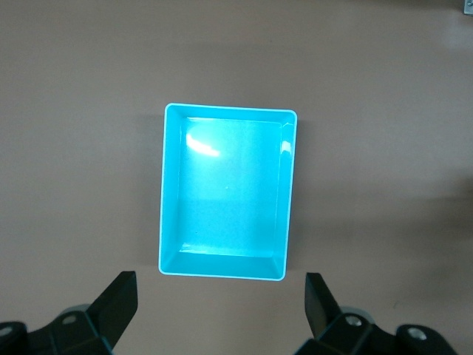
[request] How far is the container at pixel (x=168, y=222) in front of your fingers, counting only the gripper's forward direction, in centimetres?
[reply] approximately 40.5 cm
[request] Left/right offset of the container at pixel (x=168, y=222) with respect to the end effector, in centimetres?
[reply] 13.0 cm left
